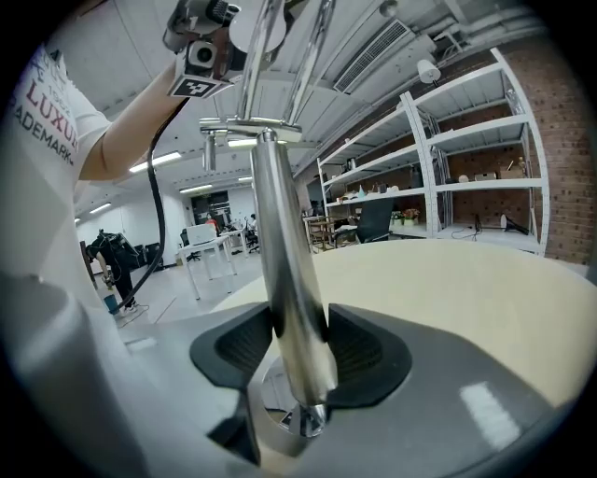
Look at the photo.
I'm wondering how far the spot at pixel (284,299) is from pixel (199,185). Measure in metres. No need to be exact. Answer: 5.5 m
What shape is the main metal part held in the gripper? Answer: A long cylinder
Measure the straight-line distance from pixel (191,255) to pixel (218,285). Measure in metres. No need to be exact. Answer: 3.2 m
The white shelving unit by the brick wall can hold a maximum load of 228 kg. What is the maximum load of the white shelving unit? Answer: 228 kg
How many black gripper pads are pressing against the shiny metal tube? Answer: Two black gripper pads are pressing against it.
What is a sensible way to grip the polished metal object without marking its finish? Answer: Gently, with soft, clean pads
